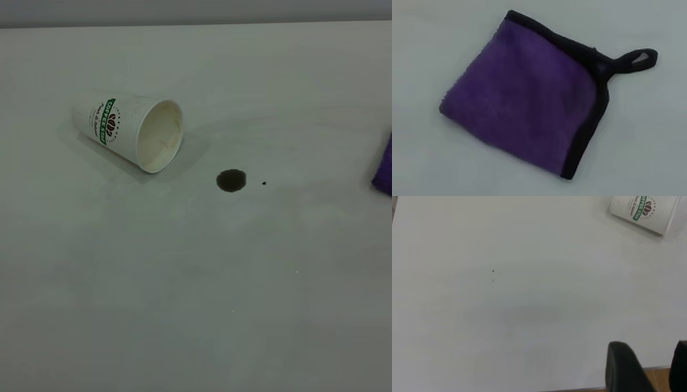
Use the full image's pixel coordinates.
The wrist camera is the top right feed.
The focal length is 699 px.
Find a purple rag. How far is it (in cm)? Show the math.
Pixel: (527, 94)
Edges: (490, 39), (600, 120)
Size in pixels = sqrt((600 - 490)^2 + (120 - 39)^2) = 137 px
True size ≈ 11.4 cm
Distance from the camera = focal length * true size / size in pixels = 699 * 11.4 / 137 = 58.2 cm
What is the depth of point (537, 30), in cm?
57.9
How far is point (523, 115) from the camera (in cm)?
54.4
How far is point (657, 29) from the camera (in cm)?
60.3
